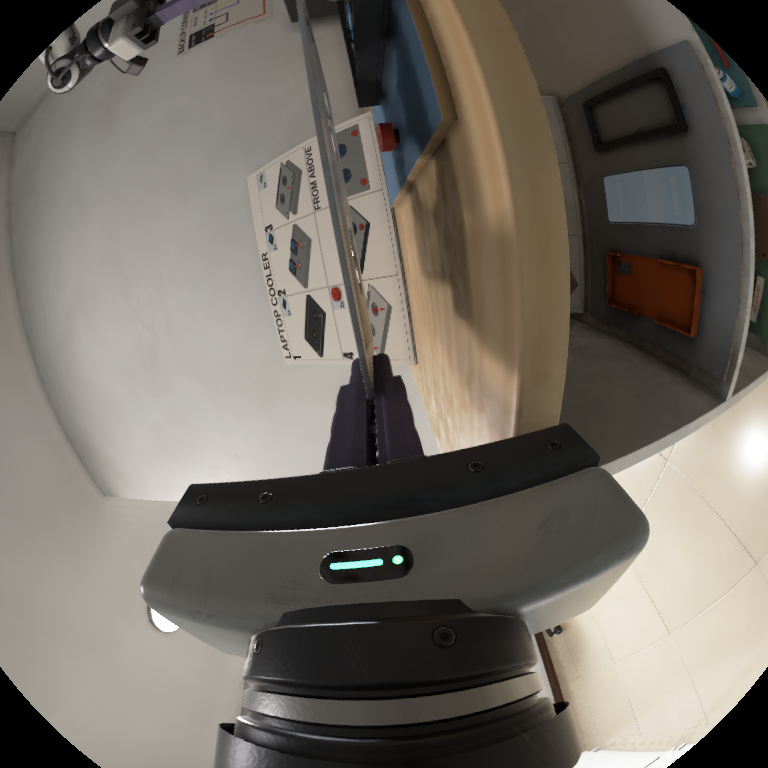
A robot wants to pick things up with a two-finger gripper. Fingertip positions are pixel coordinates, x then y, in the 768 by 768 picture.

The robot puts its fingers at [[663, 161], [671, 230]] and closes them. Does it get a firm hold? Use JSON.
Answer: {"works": true}

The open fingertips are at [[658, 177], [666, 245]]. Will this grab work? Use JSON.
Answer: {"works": false, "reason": "slips"}

